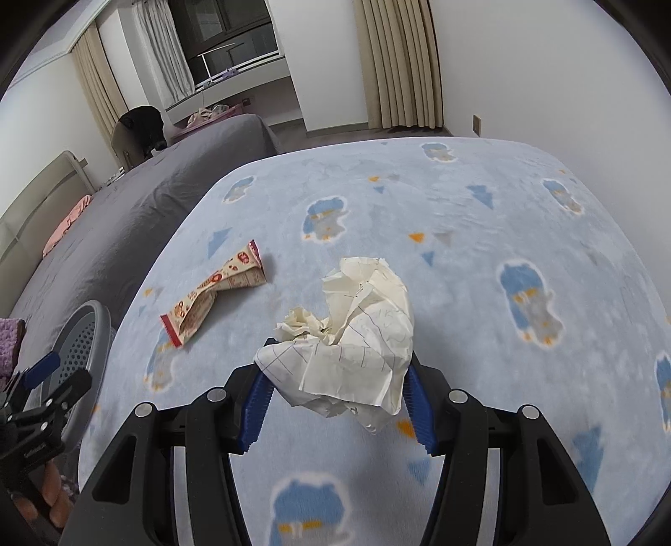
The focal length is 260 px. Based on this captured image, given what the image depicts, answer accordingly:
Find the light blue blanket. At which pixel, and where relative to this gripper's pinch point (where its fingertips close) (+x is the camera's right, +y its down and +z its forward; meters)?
(482,261), offset (0.132, -0.060, 0.079)

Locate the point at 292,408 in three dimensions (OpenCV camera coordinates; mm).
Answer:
(-31, 84, 164)

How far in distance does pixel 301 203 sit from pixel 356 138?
1.614 metres

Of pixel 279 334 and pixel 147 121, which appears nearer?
pixel 279 334

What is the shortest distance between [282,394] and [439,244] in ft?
0.654

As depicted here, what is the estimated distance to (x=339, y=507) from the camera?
4.50 inches

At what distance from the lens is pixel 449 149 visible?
1.194 ft

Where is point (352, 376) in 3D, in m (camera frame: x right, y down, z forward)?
(0.006, 0.034, 0.094)

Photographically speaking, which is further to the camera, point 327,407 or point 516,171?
point 516,171

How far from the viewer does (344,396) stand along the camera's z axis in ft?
0.303

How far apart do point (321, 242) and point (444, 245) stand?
0.409ft

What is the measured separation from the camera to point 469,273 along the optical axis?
20.3 cm

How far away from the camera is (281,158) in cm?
46.1

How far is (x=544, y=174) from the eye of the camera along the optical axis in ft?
0.929

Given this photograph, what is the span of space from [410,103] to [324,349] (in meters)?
1.893

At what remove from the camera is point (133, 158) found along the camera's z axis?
1.407m

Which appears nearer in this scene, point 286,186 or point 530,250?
point 530,250

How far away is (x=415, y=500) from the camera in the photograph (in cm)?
10.8
